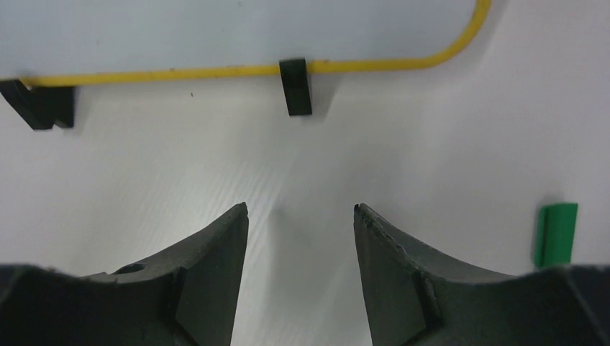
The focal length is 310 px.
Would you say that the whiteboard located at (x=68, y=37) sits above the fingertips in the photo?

Yes.

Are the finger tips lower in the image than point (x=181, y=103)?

Yes.

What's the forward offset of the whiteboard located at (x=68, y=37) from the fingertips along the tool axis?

2.6 inches or so.

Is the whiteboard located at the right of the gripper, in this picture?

No.

